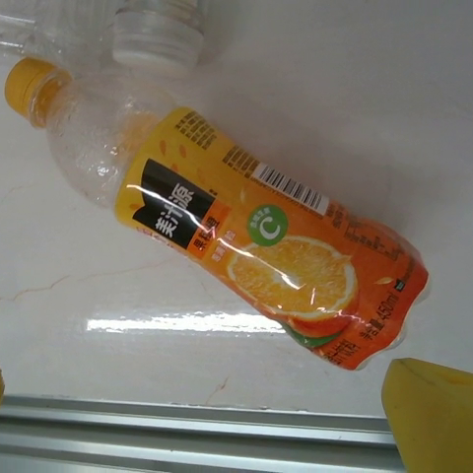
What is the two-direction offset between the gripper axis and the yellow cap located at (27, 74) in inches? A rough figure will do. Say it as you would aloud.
Left by three inches, then up by two inches
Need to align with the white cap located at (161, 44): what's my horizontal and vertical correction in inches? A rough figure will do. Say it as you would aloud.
Left by one inch, then up by three inches
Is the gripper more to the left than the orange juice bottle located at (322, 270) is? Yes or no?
Yes
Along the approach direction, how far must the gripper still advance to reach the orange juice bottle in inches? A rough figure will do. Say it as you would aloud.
Two inches
